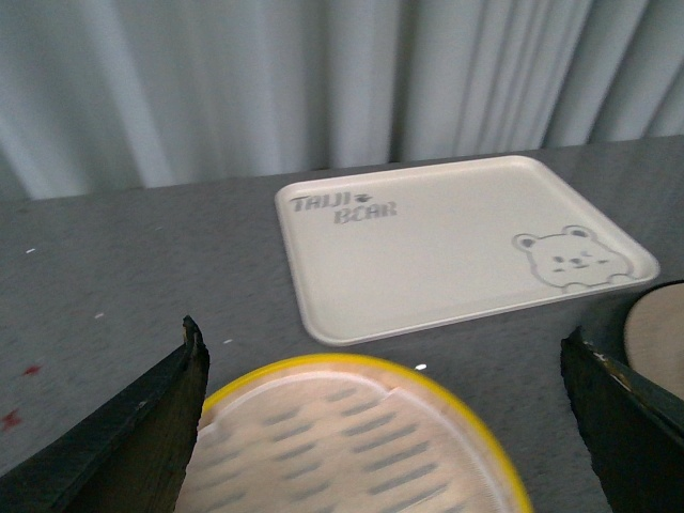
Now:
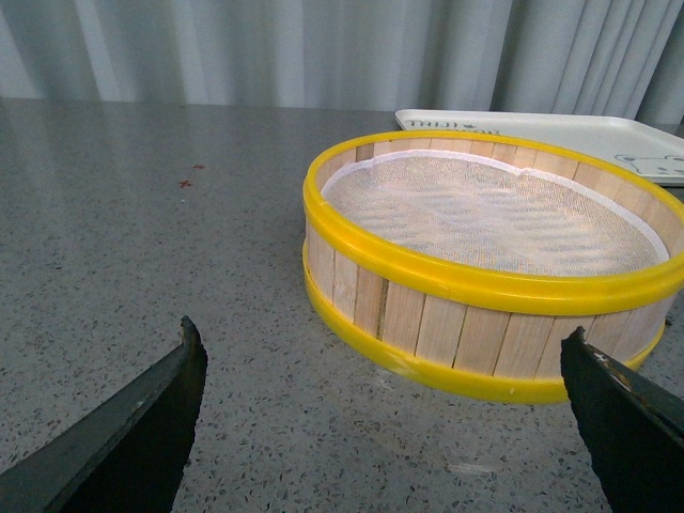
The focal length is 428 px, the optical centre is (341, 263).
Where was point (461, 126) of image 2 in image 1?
[353, 201]
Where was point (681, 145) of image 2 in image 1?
[577, 202]
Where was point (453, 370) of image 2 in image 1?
out of view
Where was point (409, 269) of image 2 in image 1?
out of view
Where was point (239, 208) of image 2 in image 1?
hidden
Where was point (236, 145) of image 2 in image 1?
[84, 297]
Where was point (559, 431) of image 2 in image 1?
out of view
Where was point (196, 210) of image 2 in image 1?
hidden
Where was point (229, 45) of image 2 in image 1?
[65, 126]
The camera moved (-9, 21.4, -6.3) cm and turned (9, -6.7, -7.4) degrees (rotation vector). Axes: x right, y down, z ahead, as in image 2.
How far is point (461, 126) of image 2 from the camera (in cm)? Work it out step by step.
Same point in image 1: (353, 201)
Lens distortion: small
With the camera's turn undone = (353, 201) rotated by (-9, 6.7, 7.4) degrees = (407, 274)
Shift in y = 274 − 126 = 148 px
Pixels from centre = 274 − 263 = 11 px
Depth = (focal length × move down − pixels from centre × move ahead) ÷ shift = (428 × 21.4 − 11 × (-6.3)) ÷ 148 = (9159.2 − (-69.3)) ÷ 148 = 9228.5 ÷ 148 = 62.4 cm
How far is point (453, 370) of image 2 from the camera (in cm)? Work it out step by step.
Same point in image 1: out of view, so can't triangulate
Estimated depth ≈ 19.3 cm
